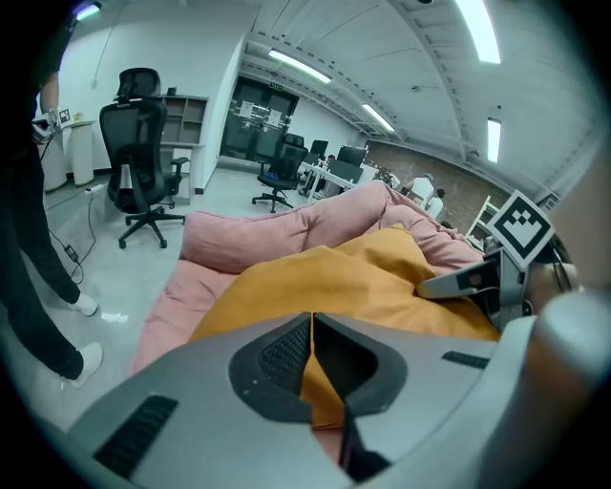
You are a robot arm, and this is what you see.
Question: I'm trying to tell which is farther from the camera, the spot at pixel (x=209, y=218) or the spot at pixel (x=349, y=117).
Answer: As for the spot at pixel (x=209, y=218) and the spot at pixel (x=349, y=117), the farther away is the spot at pixel (x=349, y=117).

Question: Are the camera and the spot at pixel (x=329, y=110) less than 2 m apart? Write 1 for yes and 0 for no.
Answer: 0

Question: From the camera, how far is the spot at pixel (x=315, y=194) in metres?
Answer: Relative to the camera, the spot at pixel (x=315, y=194) sits at a depth of 2.81 m.

Question: Could you check which is nearer to the camera, the spot at pixel (x=408, y=188) or the spot at pixel (x=314, y=263)?
Answer: Of the spot at pixel (x=408, y=188) and the spot at pixel (x=314, y=263), the camera is closer to the spot at pixel (x=314, y=263).

Question: Let me know the depth of the spot at pixel (x=349, y=119). In metres, please.
Answer: Along the camera's viewing axis, the spot at pixel (x=349, y=119) is 3.70 m out.

Question: What's the distance between the spot at pixel (x=209, y=218) and the spot at pixel (x=408, y=188) in metres?
Answer: The distance of the spot at pixel (x=209, y=218) from the spot at pixel (x=408, y=188) is about 3.41 m.

Question: distance between the spot at pixel (x=349, y=119) and the spot at pixel (x=329, y=110) in metres?
Answer: The vector from the spot at pixel (x=349, y=119) to the spot at pixel (x=329, y=110) has a length of 0.71 m.

